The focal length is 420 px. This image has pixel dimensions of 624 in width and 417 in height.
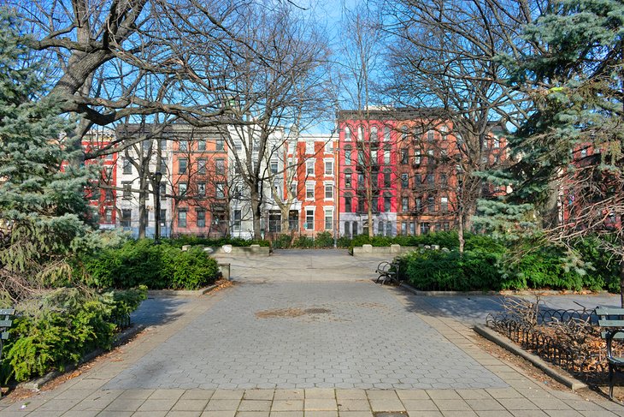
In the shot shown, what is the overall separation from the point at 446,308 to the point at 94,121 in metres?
9.18

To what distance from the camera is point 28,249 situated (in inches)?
207

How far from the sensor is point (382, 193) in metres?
51.2

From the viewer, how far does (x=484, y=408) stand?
4.28m

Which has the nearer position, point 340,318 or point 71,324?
point 71,324

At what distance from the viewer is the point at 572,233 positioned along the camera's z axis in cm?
494

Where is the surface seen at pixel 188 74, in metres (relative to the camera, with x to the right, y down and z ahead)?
(-2.54, -2.74, 8.64)

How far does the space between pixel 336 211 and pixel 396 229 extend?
33.2ft

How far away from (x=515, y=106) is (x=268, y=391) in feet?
50.1

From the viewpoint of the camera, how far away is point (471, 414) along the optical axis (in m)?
4.15

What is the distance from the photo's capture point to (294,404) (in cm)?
438

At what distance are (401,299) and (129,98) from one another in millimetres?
8461

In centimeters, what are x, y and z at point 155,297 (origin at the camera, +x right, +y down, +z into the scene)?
(-446, 253, 1198)

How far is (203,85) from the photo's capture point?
26.3 ft

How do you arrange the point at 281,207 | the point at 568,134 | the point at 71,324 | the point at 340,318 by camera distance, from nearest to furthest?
the point at 568,134 → the point at 71,324 → the point at 340,318 → the point at 281,207

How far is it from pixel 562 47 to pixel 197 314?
838 centimetres

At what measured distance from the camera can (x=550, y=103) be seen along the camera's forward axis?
5.18 meters

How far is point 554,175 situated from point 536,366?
2556mm

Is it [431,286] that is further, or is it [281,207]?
[281,207]

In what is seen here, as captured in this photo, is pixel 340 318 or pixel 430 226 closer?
pixel 340 318

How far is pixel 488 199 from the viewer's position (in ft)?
19.7

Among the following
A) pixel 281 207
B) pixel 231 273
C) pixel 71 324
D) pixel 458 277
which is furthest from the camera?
pixel 281 207

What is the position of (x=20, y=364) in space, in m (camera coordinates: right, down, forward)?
(-3.23, 1.73, 4.68)
